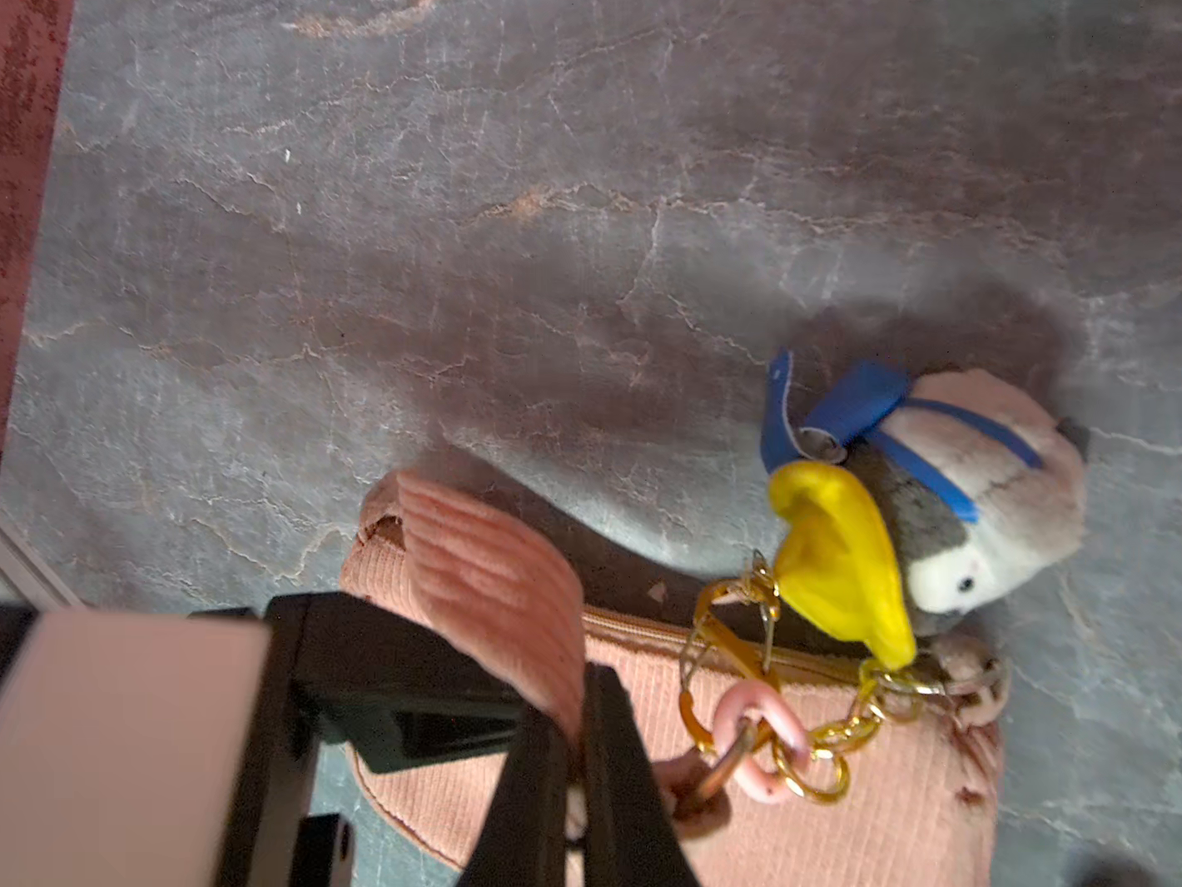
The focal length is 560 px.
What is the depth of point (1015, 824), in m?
0.190
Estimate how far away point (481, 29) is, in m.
0.260
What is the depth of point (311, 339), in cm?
31.1
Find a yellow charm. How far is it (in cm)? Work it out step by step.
Location: (836, 570)
Edges: (808, 461), (853, 640)
Size in pixels = √((853 - 808)² + (640 - 461)²) = 185 px
Physical size ≈ 4.8 cm
Depth = focal length · physical size / size in pixels = 560 · 4.8 / 185 = 14.5 cm
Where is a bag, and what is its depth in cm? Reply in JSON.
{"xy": [908, 834], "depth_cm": 18.1}
